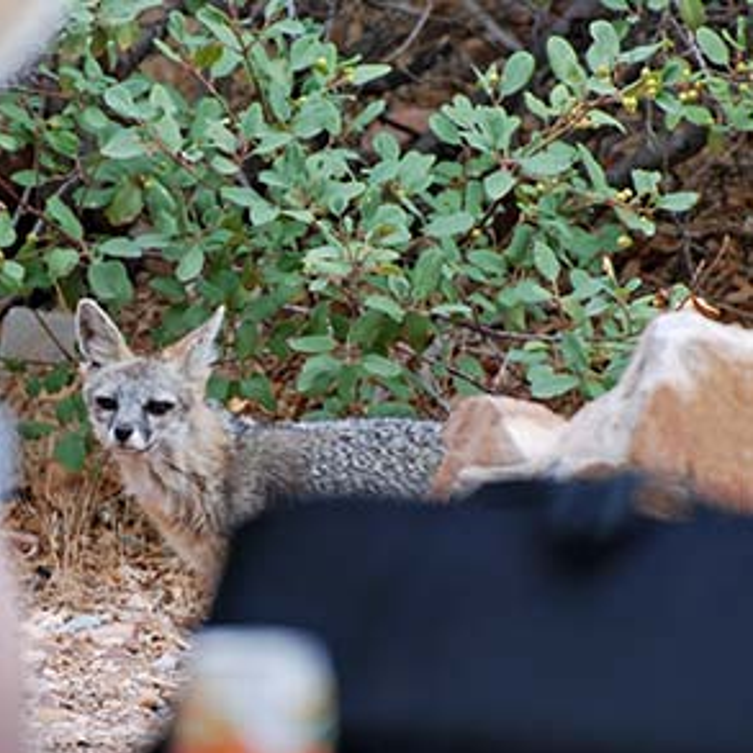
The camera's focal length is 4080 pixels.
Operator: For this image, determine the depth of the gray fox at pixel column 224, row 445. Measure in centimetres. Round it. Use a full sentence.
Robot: The estimated depth of the gray fox at pixel column 224, row 445 from the camera is 397 centimetres.
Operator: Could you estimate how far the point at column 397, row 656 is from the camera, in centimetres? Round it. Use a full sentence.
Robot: In camera coordinates, the point at column 397, row 656 has a depth of 182 centimetres.
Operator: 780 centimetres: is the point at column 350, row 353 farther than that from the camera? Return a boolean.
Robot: false
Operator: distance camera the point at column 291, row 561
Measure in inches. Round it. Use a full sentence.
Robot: In this image, the depth of the point at column 291, row 561 is roughly 73 inches.
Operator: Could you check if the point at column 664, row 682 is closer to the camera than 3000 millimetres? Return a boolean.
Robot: true
